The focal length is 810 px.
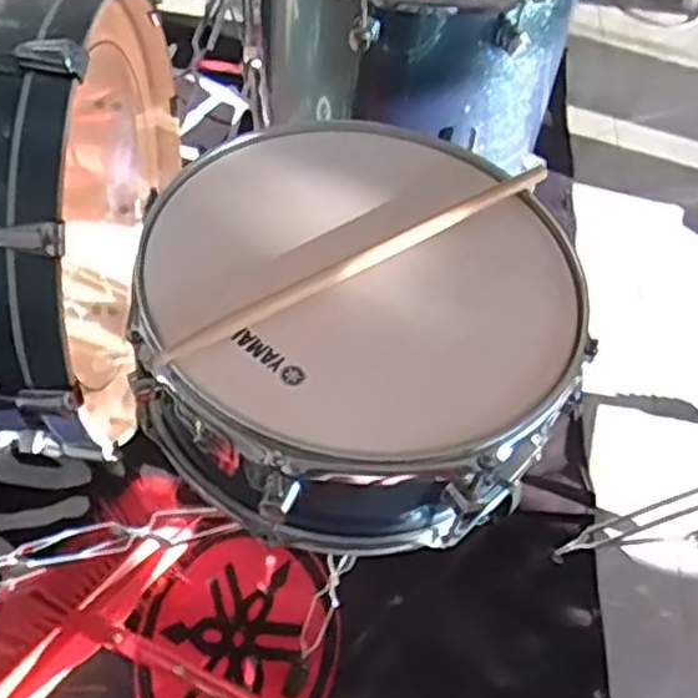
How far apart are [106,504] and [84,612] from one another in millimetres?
151

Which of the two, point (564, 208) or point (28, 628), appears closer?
point (28, 628)

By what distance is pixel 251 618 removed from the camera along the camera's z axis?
1.04 metres

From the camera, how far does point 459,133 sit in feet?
3.15

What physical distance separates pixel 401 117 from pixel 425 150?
34.9 centimetres

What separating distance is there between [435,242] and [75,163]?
0.92m

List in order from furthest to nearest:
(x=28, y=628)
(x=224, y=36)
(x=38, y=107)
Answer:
1. (x=224, y=36)
2. (x=28, y=628)
3. (x=38, y=107)

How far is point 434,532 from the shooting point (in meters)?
0.66

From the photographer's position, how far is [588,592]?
3.537ft

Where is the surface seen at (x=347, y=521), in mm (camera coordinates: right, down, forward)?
(-1, 135, 642)

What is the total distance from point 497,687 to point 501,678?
1.1 cm

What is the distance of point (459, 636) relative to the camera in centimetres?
104.1

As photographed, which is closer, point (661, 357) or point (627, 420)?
point (627, 420)

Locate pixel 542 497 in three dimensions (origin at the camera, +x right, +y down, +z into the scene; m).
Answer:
(0.274, 0.210, 1.149)

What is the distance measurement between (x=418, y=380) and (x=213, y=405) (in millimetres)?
150

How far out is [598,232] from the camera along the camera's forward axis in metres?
1.58

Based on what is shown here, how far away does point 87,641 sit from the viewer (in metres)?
0.91

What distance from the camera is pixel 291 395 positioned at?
0.57m

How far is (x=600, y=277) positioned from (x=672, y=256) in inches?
6.45

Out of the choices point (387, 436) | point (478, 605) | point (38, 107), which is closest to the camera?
point (387, 436)

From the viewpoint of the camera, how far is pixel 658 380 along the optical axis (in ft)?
5.64

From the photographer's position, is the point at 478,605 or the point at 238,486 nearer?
the point at 238,486

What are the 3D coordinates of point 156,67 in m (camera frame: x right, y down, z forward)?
(-0.269, -0.392, 1.125)
